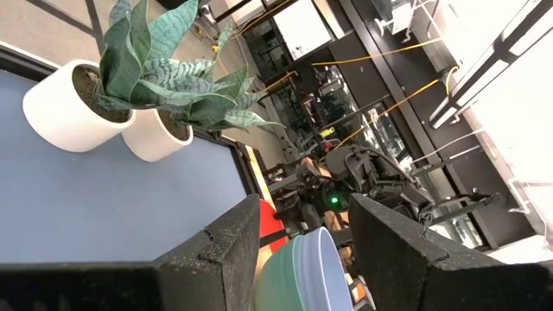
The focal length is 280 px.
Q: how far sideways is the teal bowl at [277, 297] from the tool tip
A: Left: 12 mm.
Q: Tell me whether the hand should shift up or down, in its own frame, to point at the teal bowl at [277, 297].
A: Down.
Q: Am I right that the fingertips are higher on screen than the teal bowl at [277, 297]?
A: Yes.
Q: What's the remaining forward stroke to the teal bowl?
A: ~120 mm.
